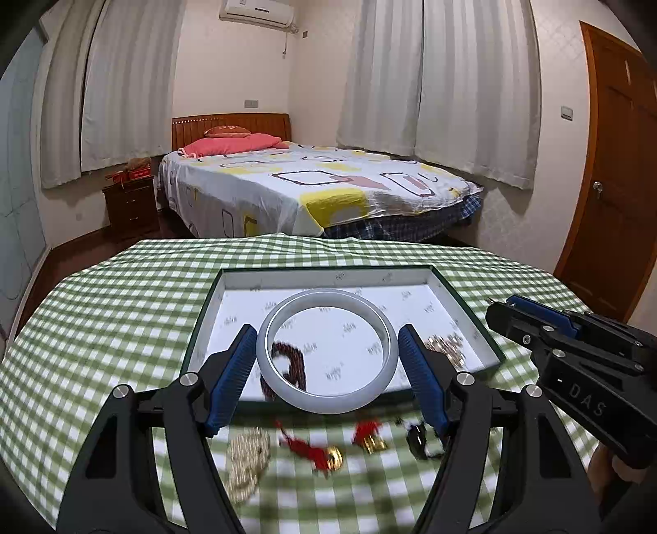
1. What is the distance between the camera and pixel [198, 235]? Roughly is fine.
121 centimeters
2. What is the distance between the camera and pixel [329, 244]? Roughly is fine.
56 centimeters
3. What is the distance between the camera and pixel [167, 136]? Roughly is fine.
169 centimeters
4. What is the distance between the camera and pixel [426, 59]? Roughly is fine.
128 centimeters
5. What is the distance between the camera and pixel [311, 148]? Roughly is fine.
215 centimeters
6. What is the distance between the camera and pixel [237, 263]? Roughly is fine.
42 centimeters
